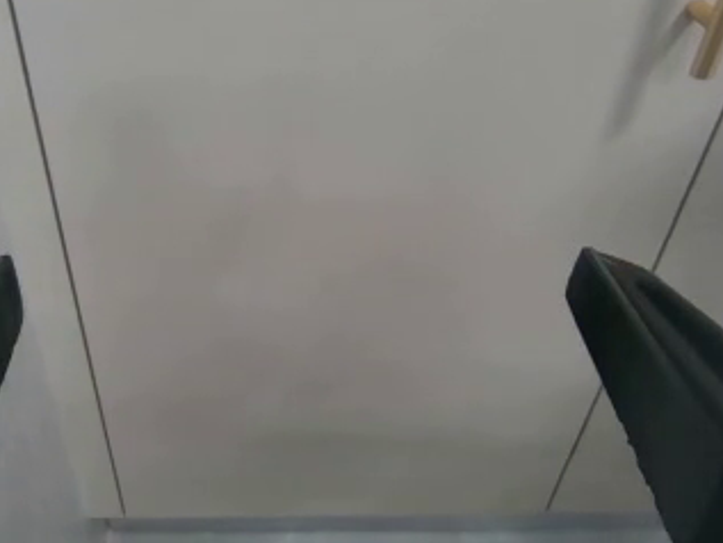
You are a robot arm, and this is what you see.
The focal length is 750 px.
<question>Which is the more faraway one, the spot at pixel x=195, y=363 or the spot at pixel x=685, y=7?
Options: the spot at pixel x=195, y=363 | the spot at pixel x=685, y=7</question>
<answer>the spot at pixel x=195, y=363</answer>
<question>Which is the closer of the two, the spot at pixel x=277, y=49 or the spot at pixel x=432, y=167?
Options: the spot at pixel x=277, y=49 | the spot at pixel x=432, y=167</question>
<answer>the spot at pixel x=277, y=49</answer>
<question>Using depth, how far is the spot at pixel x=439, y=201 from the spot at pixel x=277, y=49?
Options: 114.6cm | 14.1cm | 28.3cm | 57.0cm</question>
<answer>14.1cm</answer>
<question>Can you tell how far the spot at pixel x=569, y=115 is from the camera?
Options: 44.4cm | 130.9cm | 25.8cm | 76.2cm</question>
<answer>44.4cm</answer>
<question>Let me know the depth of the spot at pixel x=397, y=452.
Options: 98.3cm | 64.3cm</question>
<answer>64.3cm</answer>
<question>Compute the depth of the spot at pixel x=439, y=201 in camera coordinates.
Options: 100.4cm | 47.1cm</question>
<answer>47.1cm</answer>
